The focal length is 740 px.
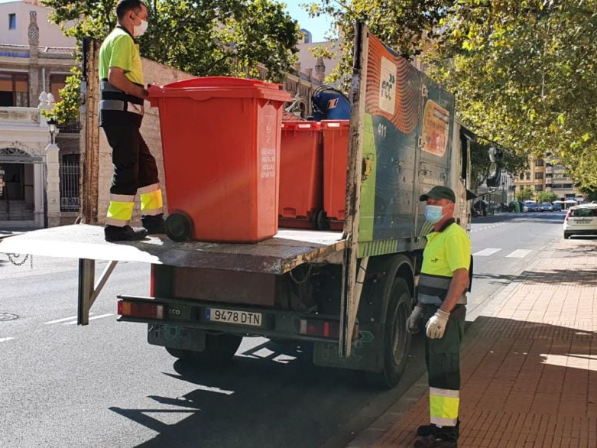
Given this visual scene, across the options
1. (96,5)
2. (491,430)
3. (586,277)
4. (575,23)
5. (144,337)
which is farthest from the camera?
(96,5)

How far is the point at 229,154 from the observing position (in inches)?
204

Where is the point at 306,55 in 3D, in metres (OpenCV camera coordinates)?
(0.79, -15.69, 68.75)

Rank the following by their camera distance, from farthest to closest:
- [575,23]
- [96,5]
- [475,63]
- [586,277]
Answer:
1. [96,5]
2. [475,63]
3. [586,277]
4. [575,23]

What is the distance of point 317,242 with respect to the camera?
206 inches

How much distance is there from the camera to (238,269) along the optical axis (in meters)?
4.53

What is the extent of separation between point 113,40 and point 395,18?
36.3 ft

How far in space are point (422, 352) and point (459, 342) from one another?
11.0ft

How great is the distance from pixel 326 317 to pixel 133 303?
165 cm

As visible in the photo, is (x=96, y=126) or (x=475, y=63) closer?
(x=96, y=126)

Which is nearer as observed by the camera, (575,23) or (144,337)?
(144,337)

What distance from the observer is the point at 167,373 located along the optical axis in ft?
22.3

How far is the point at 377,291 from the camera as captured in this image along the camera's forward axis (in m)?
5.92

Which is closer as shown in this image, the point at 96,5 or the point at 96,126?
the point at 96,126

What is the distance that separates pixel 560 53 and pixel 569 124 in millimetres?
2562

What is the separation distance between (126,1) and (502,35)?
29.9ft

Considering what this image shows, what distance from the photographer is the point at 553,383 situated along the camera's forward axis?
6290 millimetres

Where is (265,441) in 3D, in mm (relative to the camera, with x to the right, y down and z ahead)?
(-224, 1486, 5054)

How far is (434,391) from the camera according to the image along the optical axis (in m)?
4.69

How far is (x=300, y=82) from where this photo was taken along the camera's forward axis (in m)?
54.9

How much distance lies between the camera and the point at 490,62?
51.7 feet

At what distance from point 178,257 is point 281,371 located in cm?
262

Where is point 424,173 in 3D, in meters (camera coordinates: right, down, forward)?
(1.24, -0.50, 7.21)
